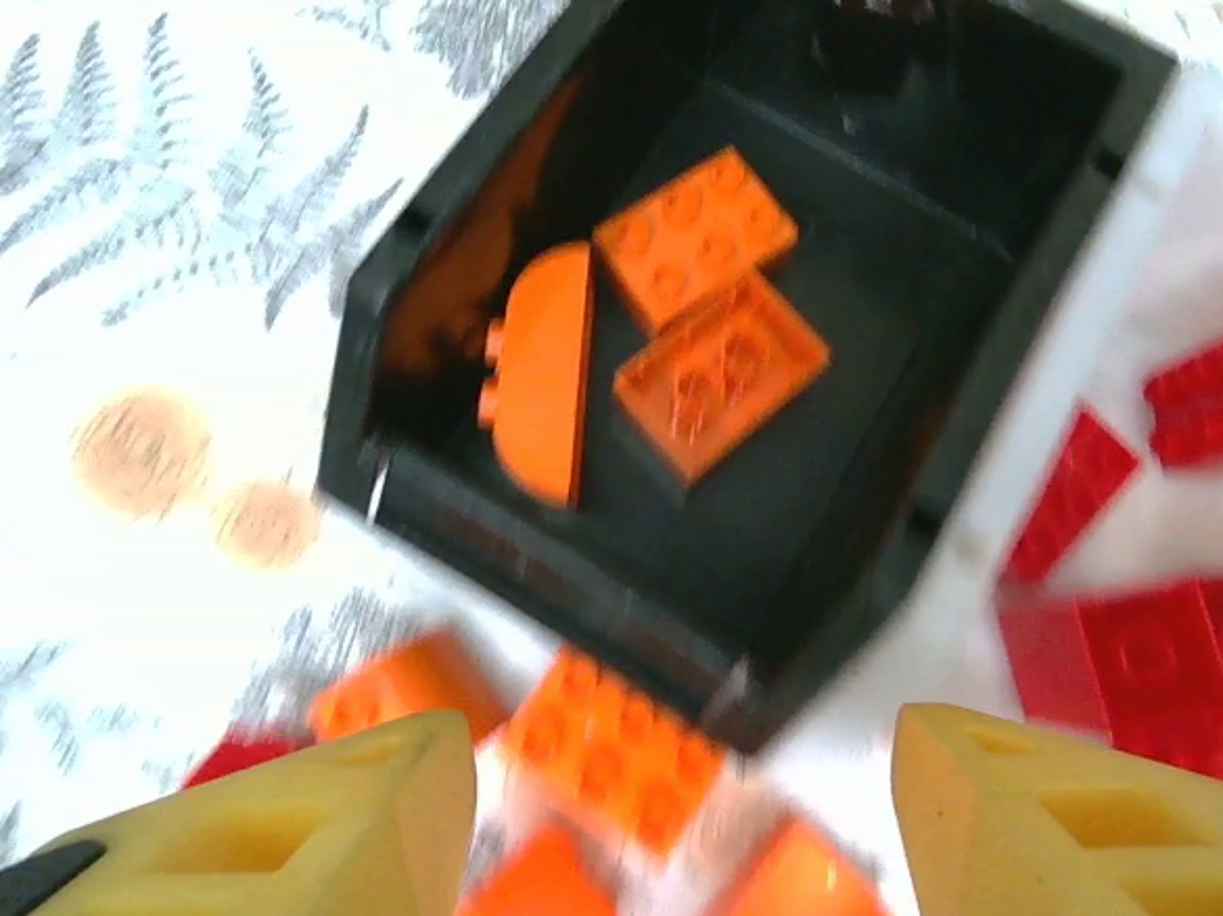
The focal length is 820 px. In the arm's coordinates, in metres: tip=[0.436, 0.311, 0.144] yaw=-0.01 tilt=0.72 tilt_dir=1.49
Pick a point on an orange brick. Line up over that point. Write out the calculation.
Orange brick: at (624, 764)
Going straight down, the gripper lands at: (656, 710)
Gap right in the image ≈ -0.007 m
Gap up in the image ≈ -0.012 m
Image right, in the arm's axes = (cos(yaw), sin(yaw)) = (cos(-0.01), sin(-0.01)) = (1.000, -0.010)
Image up, in the arm's axes = (-sin(yaw), cos(yaw)) = (0.010, 1.000)
Move = gap right × image right + gap up × image up = -0.007 × (1.000, -0.010) + (-0.012) × (0.010, 1.000) = (-0.007, -0.012) m
Goal = tip + move = (0.436, 0.311) + (-0.007, -0.012) = (0.429, 0.299) m
Distance to move = √((-0.007)² + (-0.012)²) = 0.014 m
Lined up already (within 0.02 m)? 0.014 < 0.02, so yes
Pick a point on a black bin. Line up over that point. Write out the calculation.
Black bin: at (941, 130)
Going straight down, the gripper lands at: (656, 710)
Gap right in the image ≈ 0.079 m
Gap up in the image ≈ 0.149 m
Image right, in the arm's axes = (cos(yaw), sin(yaw)) = (cos(-0.01), sin(-0.01)) = (1.000, -0.010)
Image up, in the arm's axes = (-sin(yaw), cos(yaw)) = (0.010, 1.000)
Move = gap right × image right + gap up × image up = 0.079 × (1.000, -0.010) + 0.149 × (0.010, 1.000) = (0.080, 0.148) m
Goal = tip + move = (0.436, 0.311) + (0.080, 0.148) = (0.516, 0.459) m
Distance to move = √(0.080² + 0.148²) = 0.168 m
Lined up already (within 0.02 m)? 0.168 ≥ 0.02, so no
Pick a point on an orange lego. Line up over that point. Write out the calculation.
Orange lego: at (713, 226)
Going straight down, the gripper lands at: (656, 710)
Gap right in the image ≈ 0.017 m
Gap up in the image ≈ 0.124 m
Image right, in the arm's axes = (cos(yaw), sin(yaw)) = (cos(-0.01), sin(-0.01)) = (1.000, -0.010)
Image up, in the arm's axes = (-sin(yaw), cos(yaw)) = (0.010, 1.000)
Move = gap right × image right + gap up × image up = 0.017 × (1.000, -0.010) + 0.124 × (0.010, 1.000) = (0.018, 0.124) m
Goal = tip + move = (0.436, 0.311) + (0.018, 0.124) = (0.454, 0.435) m
Distance to move = √(0.018² + 0.124²) = 0.125 m
Lined up already (within 0.02 m)? 0.125 ≥ 0.02, so no
